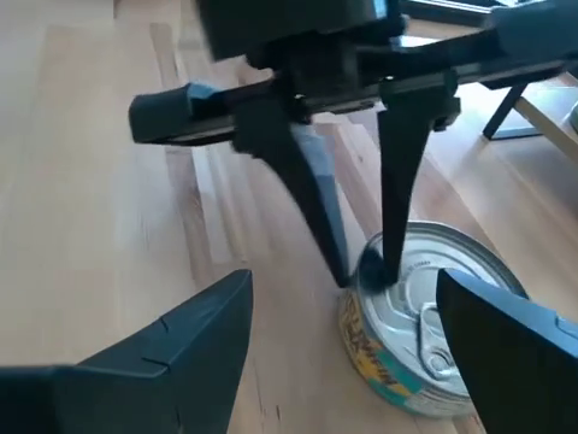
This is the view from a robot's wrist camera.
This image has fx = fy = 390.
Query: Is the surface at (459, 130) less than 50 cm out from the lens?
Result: yes
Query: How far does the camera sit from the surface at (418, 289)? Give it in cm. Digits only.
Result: 16.8
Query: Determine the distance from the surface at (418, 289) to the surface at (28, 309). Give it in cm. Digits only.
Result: 16.1
